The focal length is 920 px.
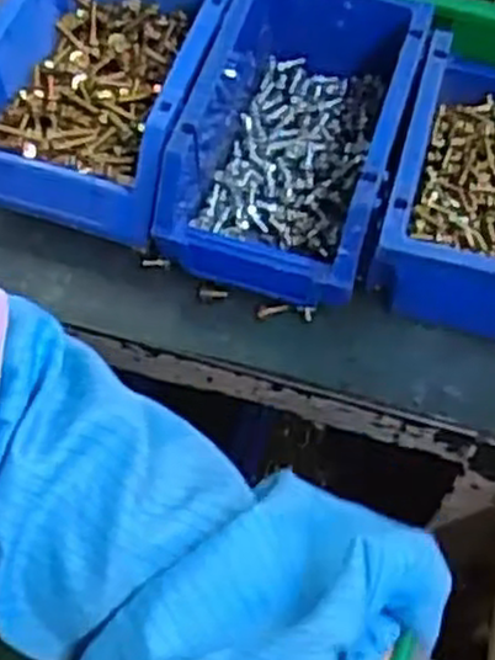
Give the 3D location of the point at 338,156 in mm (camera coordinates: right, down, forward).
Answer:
(50, -96, 503)

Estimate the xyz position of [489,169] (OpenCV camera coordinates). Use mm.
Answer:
(131, -87, 488)

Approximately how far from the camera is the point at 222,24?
0.475m

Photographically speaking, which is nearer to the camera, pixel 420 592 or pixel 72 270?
pixel 420 592

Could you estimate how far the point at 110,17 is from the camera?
52.3 cm

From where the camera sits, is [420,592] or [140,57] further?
[140,57]

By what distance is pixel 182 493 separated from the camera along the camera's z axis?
318 mm

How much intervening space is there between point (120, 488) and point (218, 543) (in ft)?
0.124

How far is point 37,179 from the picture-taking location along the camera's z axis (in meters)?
0.467

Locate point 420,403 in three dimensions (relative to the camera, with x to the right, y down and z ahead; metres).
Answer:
(0.084, 0.035, 0.444)

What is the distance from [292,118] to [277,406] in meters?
0.166

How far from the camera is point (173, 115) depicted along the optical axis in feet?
1.457

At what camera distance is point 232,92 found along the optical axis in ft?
1.739

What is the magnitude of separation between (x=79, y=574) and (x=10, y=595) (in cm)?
2.6

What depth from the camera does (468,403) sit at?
1.472 feet

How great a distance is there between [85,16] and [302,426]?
0.868 ft

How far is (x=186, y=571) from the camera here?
0.977 feet

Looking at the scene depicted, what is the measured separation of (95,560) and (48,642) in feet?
0.147

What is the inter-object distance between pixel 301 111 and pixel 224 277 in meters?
0.122

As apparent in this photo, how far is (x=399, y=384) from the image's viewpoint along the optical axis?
1.470ft
